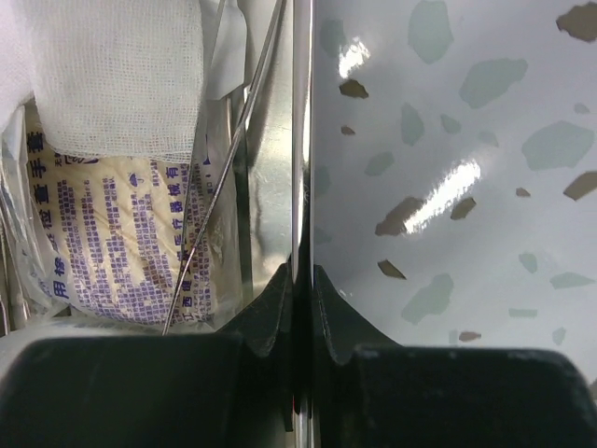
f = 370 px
what is distance of the point at 72,126 to the camera
Report lengths in centimetres.
12.6 centimetres

the depth at the point at 53,121 (centimetres)?
12.7 centimetres

Answer this for the image: the point at 221,35 closer to the camera than the point at 543,343?
Yes

Can you tell me which is farther away, the point at 485,105 or the point at 278,312?
The point at 485,105

